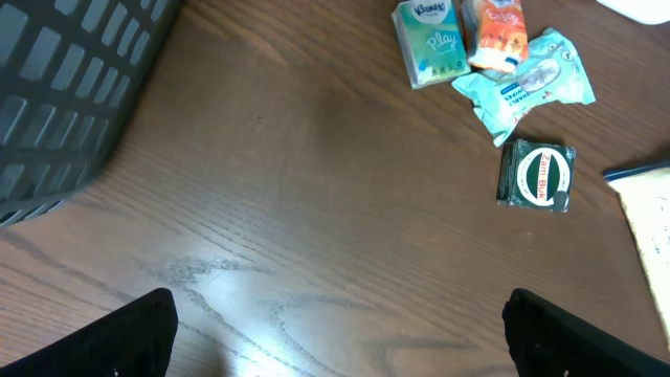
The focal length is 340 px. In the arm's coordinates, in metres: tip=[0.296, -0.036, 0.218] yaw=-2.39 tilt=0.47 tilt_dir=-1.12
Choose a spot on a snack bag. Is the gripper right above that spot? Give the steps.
Snack bag: at (494, 21)
Where the gripper would land: (301, 222)
Offset right in the image ~ 0.161 m
Offset up in the image ~ 0.177 m
Image right, in the arm's axes = (cos(yaw), sin(yaw)) = (cos(-2.39), sin(-2.39)) = (-0.731, -0.683)
Image up, in the arm's axes = (-sin(yaw), cos(yaw)) = (0.683, -0.731)
Move = offset right * image right + offset up * image up = 0.161 * (-0.731, -0.683) + 0.177 * (0.683, -0.731) = (0.003, -0.239) m
Goal = tip + move = (0.296, -0.036) + (0.003, -0.239) = (0.299, -0.275) m
Length of the move = sqrt(0.003**2 + (-0.239)**2) = 0.239 m
Lined up (within 0.02 m)? 0.239 >= 0.02, so no
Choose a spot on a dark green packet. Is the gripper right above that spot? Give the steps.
Dark green packet: at (536, 167)
Where the gripper would land: (301, 222)
Offset right in the image ~ 0.222 m
Offset up in the image ~ 0.054 m
Image right, in the arm's axes = (cos(yaw), sin(yaw)) = (cos(-2.39), sin(-2.39)) = (-0.731, -0.683)
Image up, in the arm's axes = (-sin(yaw), cos(yaw)) = (0.683, -0.731)
Move = offset right * image right + offset up * image up = 0.222 * (-0.731, -0.683) + 0.054 * (0.683, -0.731) = (-0.125, -0.191) m
Goal = tip + move = (0.296, -0.036) + (-0.125, -0.191) = (0.171, -0.227) m
Length of the move = sqrt((-0.125)**2 + (-0.191)**2) = 0.228 m
Lined up (within 0.02 m)? 0.228 >= 0.02, so no
